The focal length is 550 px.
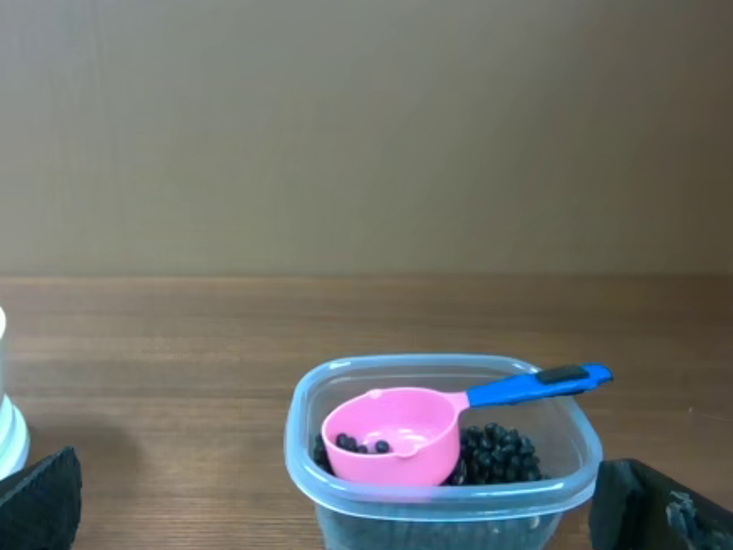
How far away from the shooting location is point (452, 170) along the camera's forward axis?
23.89 inches

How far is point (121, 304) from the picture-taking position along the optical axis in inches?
21.70

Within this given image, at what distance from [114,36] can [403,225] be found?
0.355 m

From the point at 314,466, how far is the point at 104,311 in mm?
371

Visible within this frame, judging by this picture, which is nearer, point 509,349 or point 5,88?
point 509,349

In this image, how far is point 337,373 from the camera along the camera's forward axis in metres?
0.328

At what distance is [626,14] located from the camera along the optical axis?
1.833ft

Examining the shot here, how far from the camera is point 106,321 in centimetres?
51.7

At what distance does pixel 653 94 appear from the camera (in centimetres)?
59.2

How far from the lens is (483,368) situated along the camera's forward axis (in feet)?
1.102

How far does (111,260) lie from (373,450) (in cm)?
45.0

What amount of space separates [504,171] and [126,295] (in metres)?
0.432

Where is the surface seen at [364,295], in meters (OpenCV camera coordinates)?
(-0.002, 0.023, 0.588)

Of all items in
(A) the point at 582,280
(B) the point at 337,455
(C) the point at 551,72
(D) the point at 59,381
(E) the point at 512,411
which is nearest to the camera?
(B) the point at 337,455

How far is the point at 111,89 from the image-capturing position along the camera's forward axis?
54.4 centimetres

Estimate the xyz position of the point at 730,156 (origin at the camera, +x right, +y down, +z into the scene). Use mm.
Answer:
(410, -133, 627)

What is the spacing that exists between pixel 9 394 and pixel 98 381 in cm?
6.5

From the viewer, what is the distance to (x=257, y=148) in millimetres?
580

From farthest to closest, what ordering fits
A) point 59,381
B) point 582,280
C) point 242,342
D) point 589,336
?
point 582,280 → point 589,336 → point 242,342 → point 59,381

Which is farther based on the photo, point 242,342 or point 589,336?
point 589,336

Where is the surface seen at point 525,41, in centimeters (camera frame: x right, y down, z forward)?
(16.1, -23.7, 56.0)

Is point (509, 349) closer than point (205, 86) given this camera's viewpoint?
Yes

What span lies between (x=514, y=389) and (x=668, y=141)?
18.05 inches
